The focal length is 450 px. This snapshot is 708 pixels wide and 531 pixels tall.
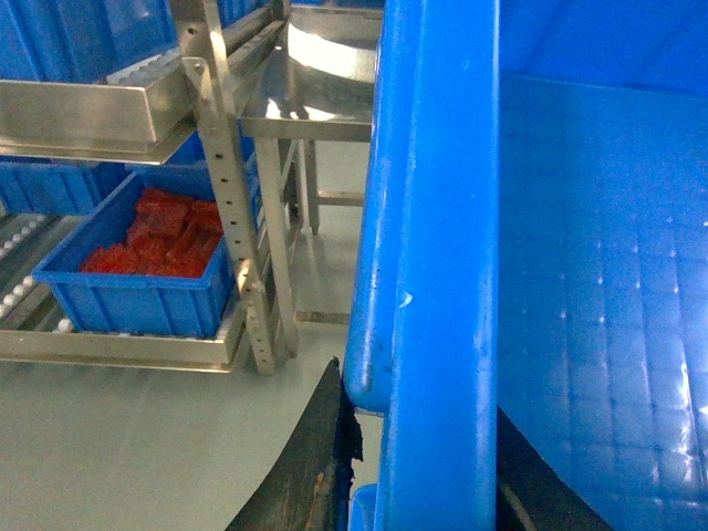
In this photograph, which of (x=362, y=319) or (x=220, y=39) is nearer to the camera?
(x=362, y=319)

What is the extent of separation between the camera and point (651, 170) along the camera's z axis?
0.263 metres

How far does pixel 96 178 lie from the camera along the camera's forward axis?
4.105 ft

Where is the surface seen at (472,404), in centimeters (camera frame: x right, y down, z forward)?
(1.6, 1.8, 6.4)

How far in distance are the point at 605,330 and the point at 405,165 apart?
20.4cm

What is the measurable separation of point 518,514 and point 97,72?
703 mm

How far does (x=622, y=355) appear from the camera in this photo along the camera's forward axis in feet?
0.750

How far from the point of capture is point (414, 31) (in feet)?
0.265

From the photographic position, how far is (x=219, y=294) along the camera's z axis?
0.952 metres

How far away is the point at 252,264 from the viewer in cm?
94.6

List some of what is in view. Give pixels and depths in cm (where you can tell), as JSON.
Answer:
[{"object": "blue box", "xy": [145, 292], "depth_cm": 88.1}, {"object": "steel table", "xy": [322, 105]}]

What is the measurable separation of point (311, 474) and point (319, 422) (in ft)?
0.036

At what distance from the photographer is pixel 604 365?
22.7cm

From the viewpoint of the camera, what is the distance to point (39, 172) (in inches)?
46.90

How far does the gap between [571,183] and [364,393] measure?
0.749 ft

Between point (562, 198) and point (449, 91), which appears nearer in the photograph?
point (449, 91)

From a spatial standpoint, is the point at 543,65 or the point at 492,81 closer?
the point at 492,81

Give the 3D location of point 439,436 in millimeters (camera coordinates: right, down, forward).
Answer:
(11, 23, 63)
